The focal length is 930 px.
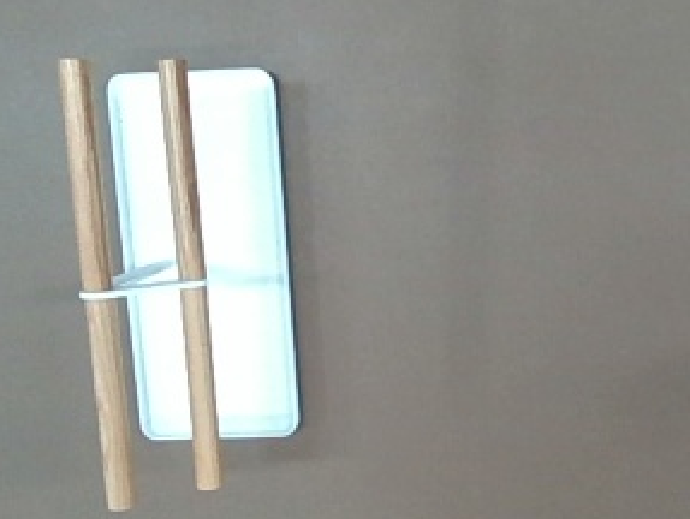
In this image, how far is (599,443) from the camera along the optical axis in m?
0.607

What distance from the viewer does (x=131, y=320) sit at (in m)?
0.648

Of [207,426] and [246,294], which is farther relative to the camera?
[246,294]

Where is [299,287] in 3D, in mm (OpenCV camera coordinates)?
(-28, 19, 630)

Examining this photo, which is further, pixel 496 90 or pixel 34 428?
pixel 34 428

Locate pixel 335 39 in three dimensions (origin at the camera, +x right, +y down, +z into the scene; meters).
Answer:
(-0.004, -0.139, 0.608)

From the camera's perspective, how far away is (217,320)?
639 mm

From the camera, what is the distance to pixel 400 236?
61.5cm

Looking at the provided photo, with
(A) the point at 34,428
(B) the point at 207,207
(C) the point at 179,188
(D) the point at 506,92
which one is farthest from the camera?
(A) the point at 34,428

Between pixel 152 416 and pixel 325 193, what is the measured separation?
19.1cm

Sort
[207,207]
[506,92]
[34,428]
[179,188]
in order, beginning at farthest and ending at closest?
[34,428], [207,207], [506,92], [179,188]

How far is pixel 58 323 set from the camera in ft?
2.168

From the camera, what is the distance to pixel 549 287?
23.67 inches

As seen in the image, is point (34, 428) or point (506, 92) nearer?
point (506, 92)

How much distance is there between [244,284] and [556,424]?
0.746 ft

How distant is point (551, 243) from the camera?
59.8cm

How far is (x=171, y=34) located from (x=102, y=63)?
49 mm

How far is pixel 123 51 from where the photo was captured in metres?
0.632

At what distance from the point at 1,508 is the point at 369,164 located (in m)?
0.351

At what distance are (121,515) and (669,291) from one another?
40.5 centimetres

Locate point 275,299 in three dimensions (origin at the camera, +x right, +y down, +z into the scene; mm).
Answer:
(-44, 27, 631)

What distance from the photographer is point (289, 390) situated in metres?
0.636

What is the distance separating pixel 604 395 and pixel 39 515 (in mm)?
399
